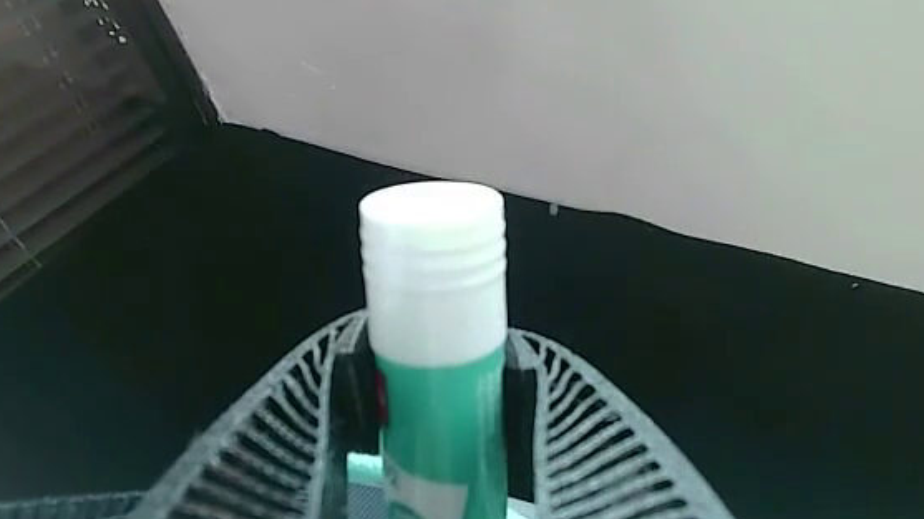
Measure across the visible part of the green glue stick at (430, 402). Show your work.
Real size ≈ 1.9 cm
Opposite edges: (384, 404), (502, 400)
Size in the image = √((502 − 384)² + (404 − 400)²) = 118 px
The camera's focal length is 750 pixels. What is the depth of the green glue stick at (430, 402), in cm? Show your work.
Depth = focal length × real size ÷ size in the image = 750 × 1.9 ÷ 118 = 12.1 cm
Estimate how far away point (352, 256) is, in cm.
50.1
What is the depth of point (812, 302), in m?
0.392
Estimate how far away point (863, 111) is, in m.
0.325
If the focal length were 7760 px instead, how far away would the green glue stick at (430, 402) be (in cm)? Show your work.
Depth = focal length × real size ÷ size in the image = 7760 × 1.9 ÷ 118 = 124.9 cm
